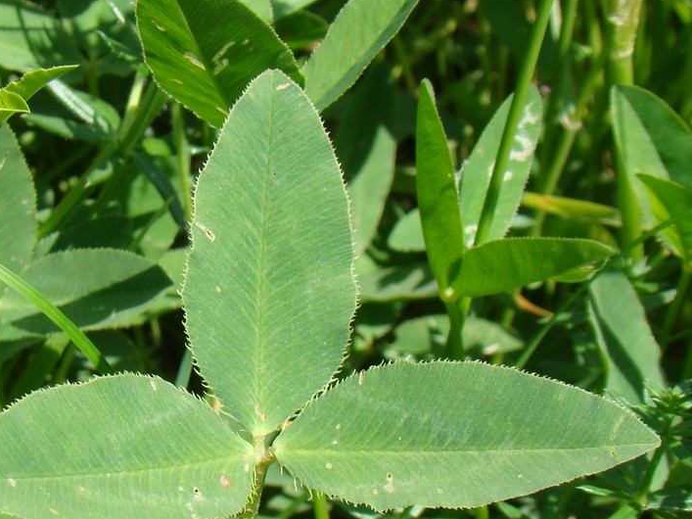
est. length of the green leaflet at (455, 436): 3.7cm.
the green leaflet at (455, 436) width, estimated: 1.4cm.
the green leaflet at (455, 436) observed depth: 15.9cm.
